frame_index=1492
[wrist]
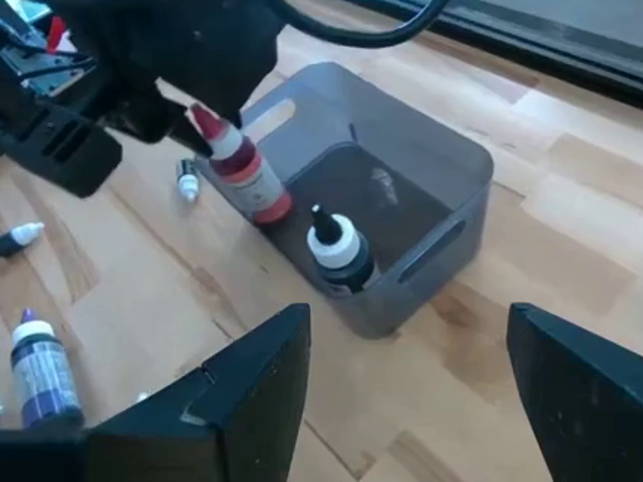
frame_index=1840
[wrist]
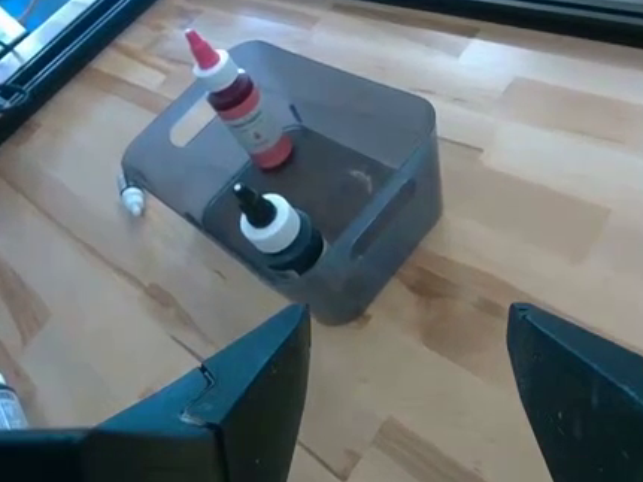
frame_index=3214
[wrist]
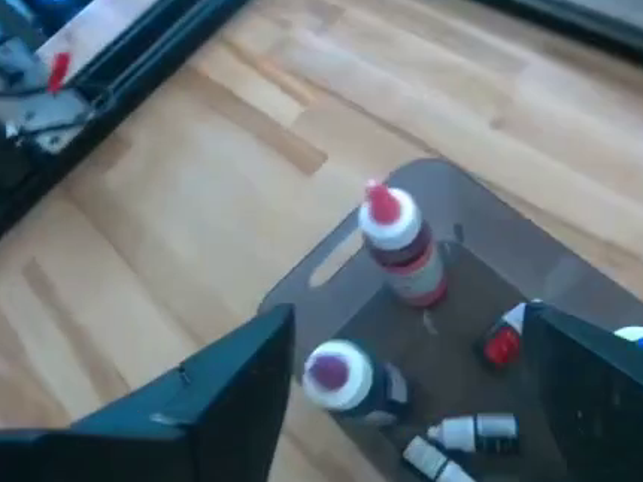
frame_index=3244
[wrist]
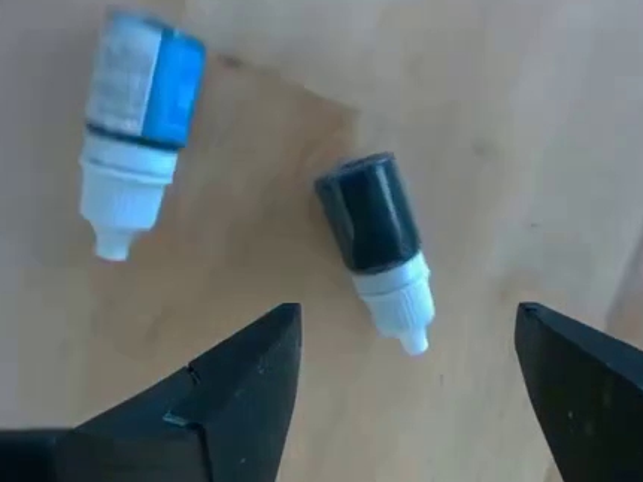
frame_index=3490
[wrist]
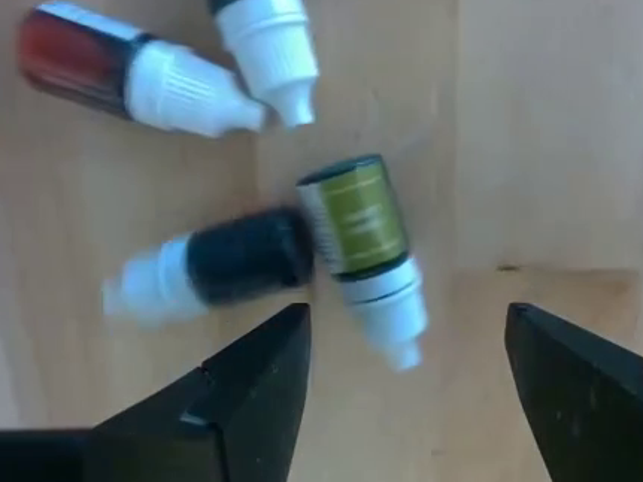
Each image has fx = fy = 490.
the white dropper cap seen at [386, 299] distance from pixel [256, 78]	2.0 inches.
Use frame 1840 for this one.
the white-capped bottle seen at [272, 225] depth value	9.6 inches.
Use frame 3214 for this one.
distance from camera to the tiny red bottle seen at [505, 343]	10.9 inches.
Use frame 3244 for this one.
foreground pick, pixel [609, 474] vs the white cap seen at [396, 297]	Pixel [609, 474].
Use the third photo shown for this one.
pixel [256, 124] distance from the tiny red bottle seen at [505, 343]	10.8 inches.
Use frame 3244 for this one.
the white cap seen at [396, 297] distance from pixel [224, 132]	2.2 inches.
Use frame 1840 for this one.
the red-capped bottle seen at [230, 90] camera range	13.6 inches.
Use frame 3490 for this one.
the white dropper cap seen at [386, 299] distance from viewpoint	4.0 inches.
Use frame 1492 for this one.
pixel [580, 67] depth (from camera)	15.6 inches.
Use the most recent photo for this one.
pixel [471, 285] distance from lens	4.4 inches.
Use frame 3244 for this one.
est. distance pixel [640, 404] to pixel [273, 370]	2.2 inches.
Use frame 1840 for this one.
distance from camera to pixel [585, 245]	10.9 inches.
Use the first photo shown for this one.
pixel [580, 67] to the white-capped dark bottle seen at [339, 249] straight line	11.5 inches.
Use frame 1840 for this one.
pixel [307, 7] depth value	20.6 inches.
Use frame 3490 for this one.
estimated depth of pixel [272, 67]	3.8 inches.
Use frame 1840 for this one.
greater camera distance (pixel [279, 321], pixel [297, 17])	Pixel [297, 17].
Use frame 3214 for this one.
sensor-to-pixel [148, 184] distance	17.2 inches.
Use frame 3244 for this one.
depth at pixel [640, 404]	2.4 inches.
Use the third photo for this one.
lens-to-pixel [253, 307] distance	13.8 inches.
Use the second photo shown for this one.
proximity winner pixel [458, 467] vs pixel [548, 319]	Pixel [548, 319].
